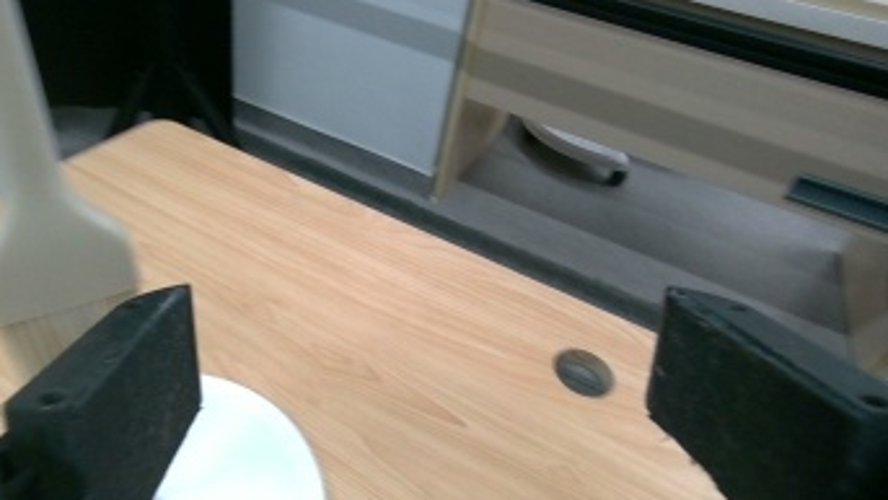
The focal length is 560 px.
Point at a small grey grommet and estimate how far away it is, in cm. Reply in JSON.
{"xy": [583, 371], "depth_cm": 45.5}
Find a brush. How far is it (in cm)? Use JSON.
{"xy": [34, 213], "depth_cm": 16.5}
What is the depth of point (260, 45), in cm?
172.1
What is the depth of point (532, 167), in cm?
188.7
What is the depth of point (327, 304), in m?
0.478
